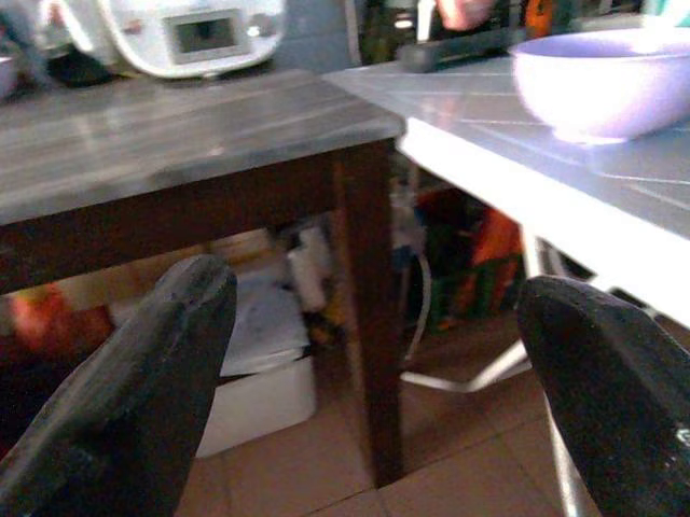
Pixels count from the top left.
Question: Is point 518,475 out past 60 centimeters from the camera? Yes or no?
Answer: yes

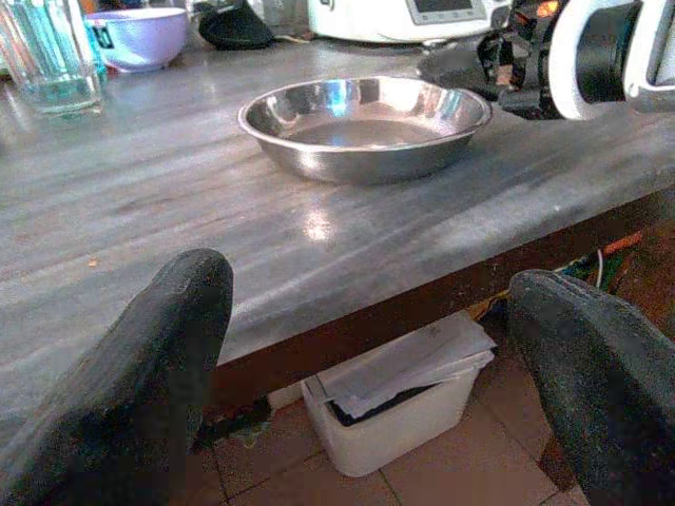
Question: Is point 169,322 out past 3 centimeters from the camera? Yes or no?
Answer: yes

